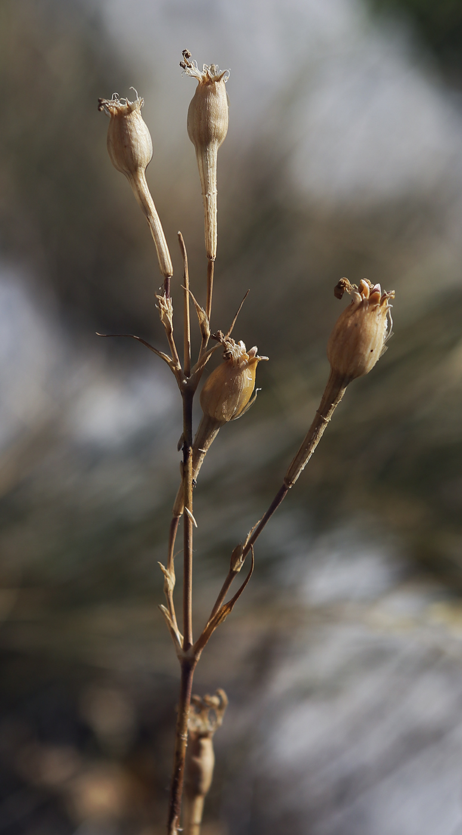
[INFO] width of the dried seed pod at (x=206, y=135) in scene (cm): 0.5
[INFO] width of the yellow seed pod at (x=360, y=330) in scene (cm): 0.7
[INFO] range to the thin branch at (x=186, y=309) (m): 0.094
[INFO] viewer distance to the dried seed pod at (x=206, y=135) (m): 0.090
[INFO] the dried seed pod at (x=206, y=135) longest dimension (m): 0.026
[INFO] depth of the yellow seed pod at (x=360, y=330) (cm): 8.2
